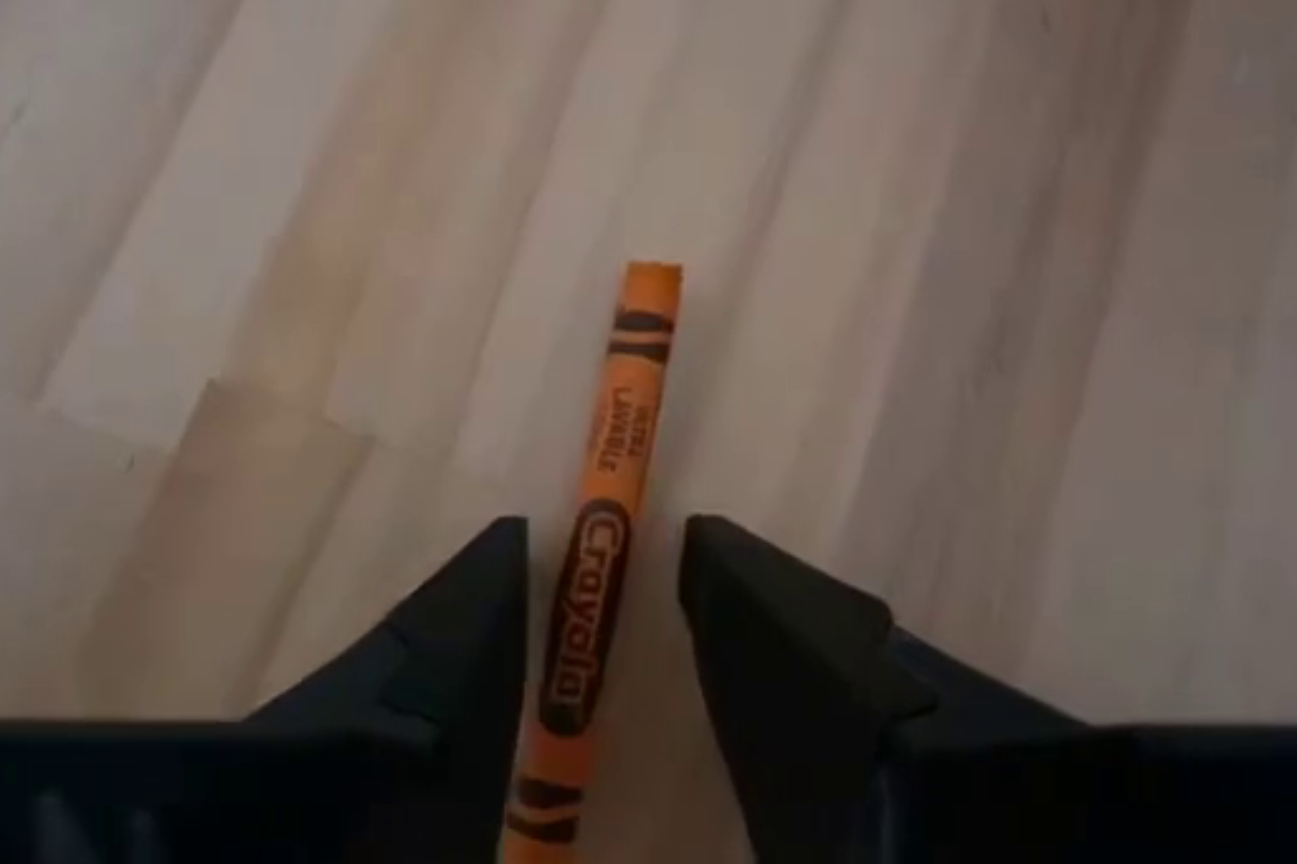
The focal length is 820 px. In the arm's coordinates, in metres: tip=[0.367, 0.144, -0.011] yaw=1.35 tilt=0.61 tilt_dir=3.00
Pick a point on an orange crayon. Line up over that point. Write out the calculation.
Orange crayon: at (596, 558)
Where the gripper would land: (626, 558)
Offset right in the picture ~ -0.004 m
Offset up in the picture ~ -0.001 m
Picture right, in the arm's axes = (cos(yaw), sin(yaw)) = (cos(1.35), sin(1.35)) = (0.219, 0.976)
Picture up, in the arm's axes = (-sin(yaw), cos(yaw)) = (-0.976, 0.219)
Move = offset right * picture right + offset up * picture up = -0.004 * (0.219, 0.976) + (-0.001) * (-0.976, 0.219) = (0.000, -0.004) m
Target = tip + move = (0.367, 0.144) + (0.000, -0.004) = (0.367, 0.140) m
Distance to move = sqrt(0.000**2 + (-0.004)**2) = 0.004 m
Lined up before moving (within 0.02 m)? 0.004 < 0.02, so yes
